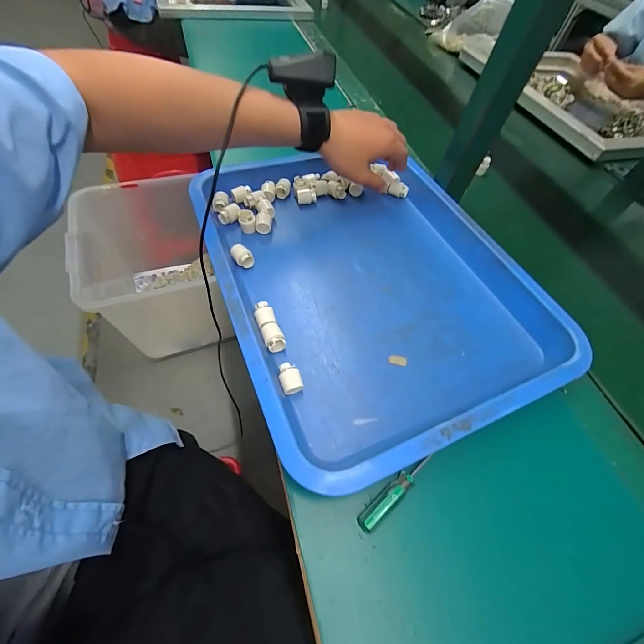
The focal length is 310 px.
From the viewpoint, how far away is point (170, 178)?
102.2 cm

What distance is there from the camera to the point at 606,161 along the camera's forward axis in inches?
24.78

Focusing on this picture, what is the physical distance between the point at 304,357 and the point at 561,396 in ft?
0.928

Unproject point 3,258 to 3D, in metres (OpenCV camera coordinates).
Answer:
(-0.227, -0.045, 0.221)

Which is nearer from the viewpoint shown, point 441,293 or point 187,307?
point 441,293

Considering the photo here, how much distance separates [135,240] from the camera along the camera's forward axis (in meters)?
1.091

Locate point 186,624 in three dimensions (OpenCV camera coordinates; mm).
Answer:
(-134, 298, 305)

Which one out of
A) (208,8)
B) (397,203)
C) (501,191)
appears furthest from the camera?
(208,8)

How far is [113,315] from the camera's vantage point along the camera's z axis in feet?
3.261

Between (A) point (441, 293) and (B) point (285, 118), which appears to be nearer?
(B) point (285, 118)

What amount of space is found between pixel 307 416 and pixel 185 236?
3.468ft

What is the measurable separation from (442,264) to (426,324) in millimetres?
114

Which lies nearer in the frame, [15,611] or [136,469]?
[15,611]

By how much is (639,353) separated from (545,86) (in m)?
0.771

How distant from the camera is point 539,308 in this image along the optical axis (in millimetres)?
361

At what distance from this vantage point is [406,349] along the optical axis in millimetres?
339

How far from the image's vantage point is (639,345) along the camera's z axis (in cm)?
37.4

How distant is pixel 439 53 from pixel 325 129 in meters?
0.923

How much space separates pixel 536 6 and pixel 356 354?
0.381 m

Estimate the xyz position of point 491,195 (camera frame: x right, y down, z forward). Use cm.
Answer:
(30.2, -22.6, 55.4)

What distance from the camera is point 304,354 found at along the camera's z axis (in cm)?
32.8

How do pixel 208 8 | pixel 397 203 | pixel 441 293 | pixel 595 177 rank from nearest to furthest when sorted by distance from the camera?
pixel 441 293, pixel 397 203, pixel 595 177, pixel 208 8

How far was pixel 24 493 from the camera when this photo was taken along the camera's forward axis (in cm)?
19.8
